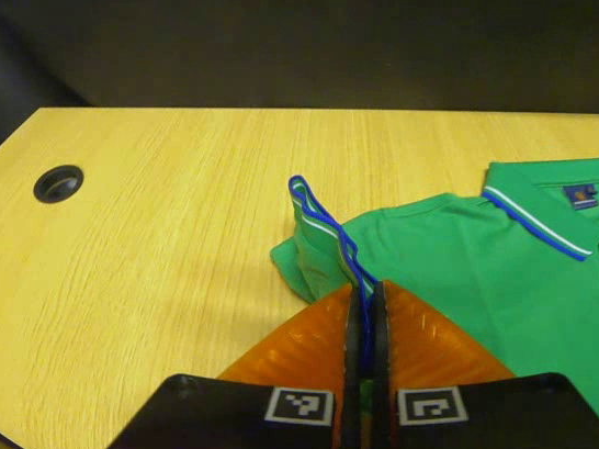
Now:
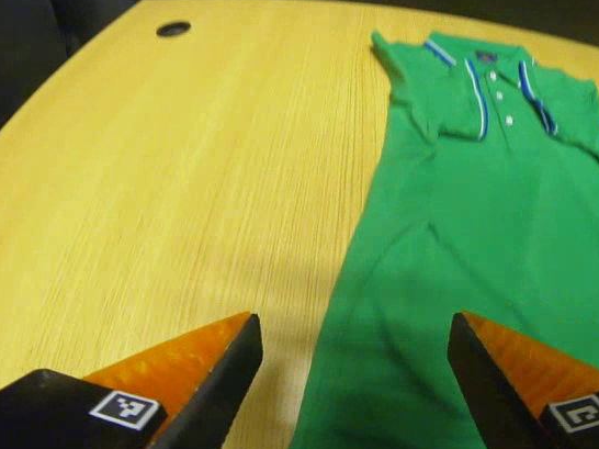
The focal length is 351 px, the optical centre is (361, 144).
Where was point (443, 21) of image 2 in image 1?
[491, 130]
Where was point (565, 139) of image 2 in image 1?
out of view
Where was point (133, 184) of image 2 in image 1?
out of view
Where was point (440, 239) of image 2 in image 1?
out of view
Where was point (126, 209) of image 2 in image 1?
out of view
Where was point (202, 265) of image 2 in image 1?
out of view
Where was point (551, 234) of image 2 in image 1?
out of view
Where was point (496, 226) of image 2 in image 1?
out of view
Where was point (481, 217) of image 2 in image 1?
out of view
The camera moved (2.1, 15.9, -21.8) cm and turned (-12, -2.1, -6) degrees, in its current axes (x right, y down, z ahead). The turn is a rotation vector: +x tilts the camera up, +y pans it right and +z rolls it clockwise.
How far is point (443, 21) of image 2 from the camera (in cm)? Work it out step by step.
Match in image 1: (491, 130)
Lens distortion: too large to triangulate
Depth by eye: about 54.1 cm
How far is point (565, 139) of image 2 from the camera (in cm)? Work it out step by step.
Match in image 1: out of view, so can't triangulate
Depth by eye: about 35.3 cm
